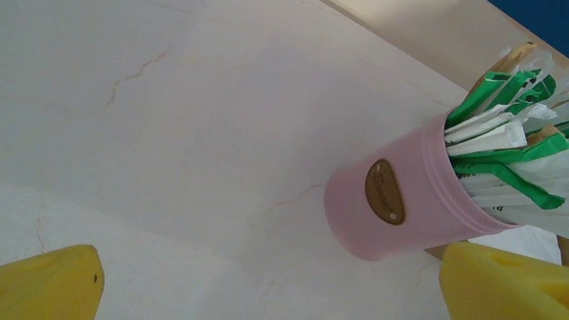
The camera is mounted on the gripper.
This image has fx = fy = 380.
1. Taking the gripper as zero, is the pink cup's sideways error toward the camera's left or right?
right
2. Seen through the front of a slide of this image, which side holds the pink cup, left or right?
right
